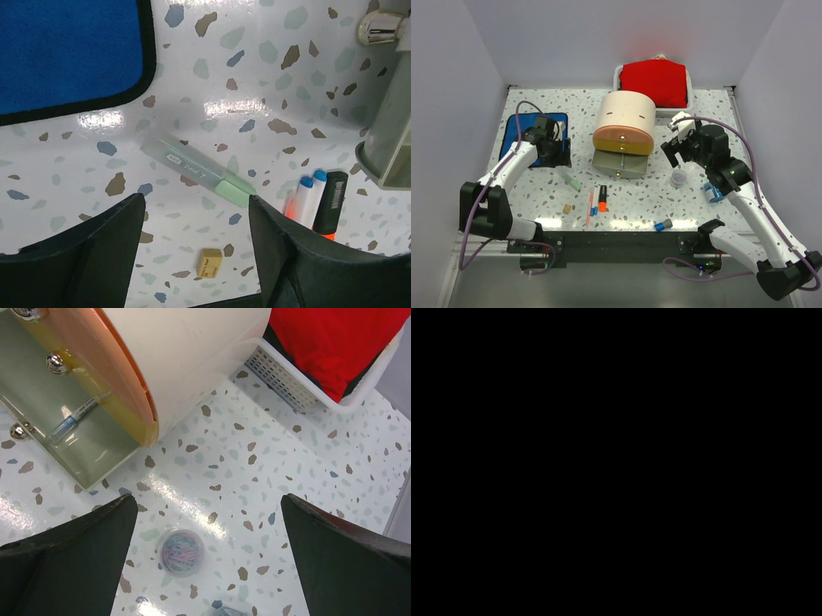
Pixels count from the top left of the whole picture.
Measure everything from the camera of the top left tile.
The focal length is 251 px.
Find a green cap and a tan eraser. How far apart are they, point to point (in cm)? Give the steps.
Green cap: pixel (235, 191), depth ≈ 22.9 cm
Tan eraser: pixel (209, 263), depth ≈ 27.1 cm
Difference across the image ≈ 8.8 cm
Depth difference = 27.1 - 22.9 = 4.2 cm
Distance = √(difference across the image² + depth difference²) = √(8.8² + 4.2²) = 9.8 cm
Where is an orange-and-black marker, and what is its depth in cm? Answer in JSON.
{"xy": [329, 205], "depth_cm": 26.5}
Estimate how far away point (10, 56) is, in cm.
16.1
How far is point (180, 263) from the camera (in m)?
0.28
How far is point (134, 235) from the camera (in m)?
0.13
